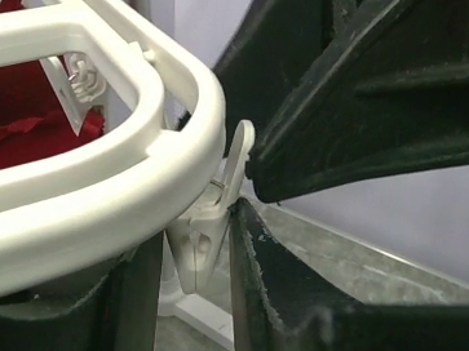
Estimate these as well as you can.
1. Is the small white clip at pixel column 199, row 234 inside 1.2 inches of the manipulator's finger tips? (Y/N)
Y
